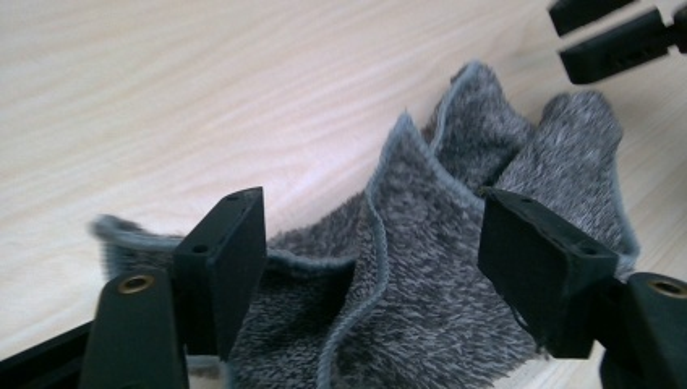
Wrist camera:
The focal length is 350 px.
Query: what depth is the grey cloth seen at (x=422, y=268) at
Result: 16.7 cm.
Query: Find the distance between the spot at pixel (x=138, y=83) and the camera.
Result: 22.7 cm.
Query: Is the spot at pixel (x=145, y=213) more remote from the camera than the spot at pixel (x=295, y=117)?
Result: No.
